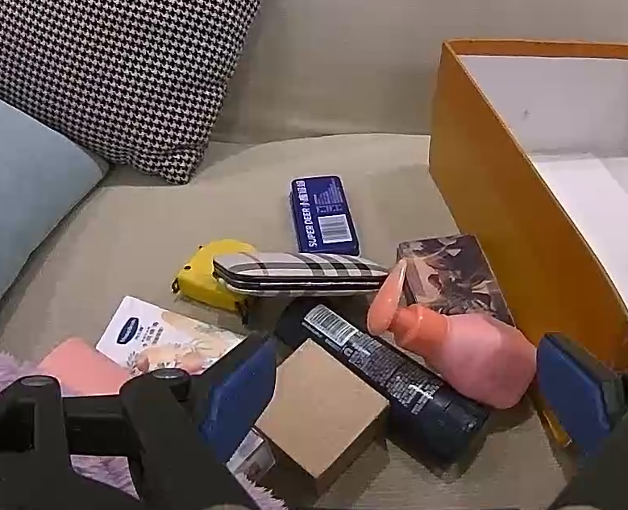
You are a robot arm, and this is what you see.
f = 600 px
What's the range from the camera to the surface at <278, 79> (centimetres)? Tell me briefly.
Close to 54.5 cm.
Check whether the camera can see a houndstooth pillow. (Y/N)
Y
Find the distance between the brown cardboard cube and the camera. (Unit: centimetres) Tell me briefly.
Roughly 28.6 cm from the viewpoint.
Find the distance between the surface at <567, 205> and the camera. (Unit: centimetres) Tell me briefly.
Roughly 45.1 cm from the viewpoint.
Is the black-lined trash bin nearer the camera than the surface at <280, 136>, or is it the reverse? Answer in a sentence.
I don't see any black-lined trash bin in this image.
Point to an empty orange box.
<517, 213>
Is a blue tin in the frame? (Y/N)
Y
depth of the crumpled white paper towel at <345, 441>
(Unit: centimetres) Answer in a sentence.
I'd need a view that shows the crumpled white paper towel, and this one doesn't.
